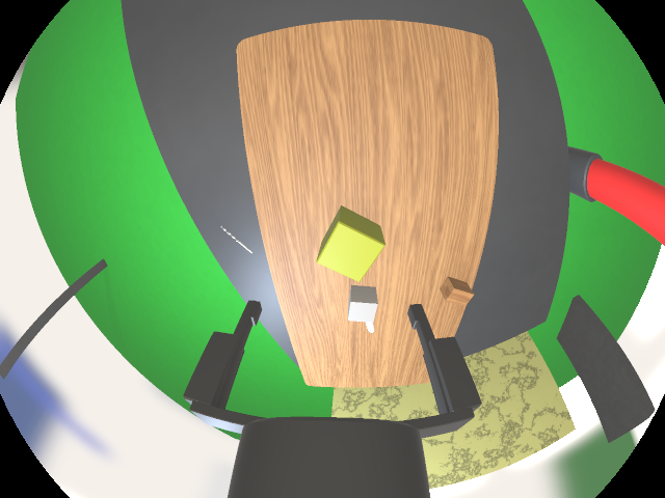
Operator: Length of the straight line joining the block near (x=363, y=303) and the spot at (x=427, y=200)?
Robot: ~16.1 centimeters
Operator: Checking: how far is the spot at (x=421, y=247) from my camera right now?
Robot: ~29.6 centimeters
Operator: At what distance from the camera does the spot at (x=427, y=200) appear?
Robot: ~26.4 centimeters
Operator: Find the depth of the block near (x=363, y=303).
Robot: ~30.2 centimeters
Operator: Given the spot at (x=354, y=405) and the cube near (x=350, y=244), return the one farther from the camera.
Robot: the spot at (x=354, y=405)
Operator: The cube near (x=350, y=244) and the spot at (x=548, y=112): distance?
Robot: ~35.7 centimeters
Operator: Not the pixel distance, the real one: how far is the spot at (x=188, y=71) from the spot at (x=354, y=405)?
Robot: ~82.1 centimeters
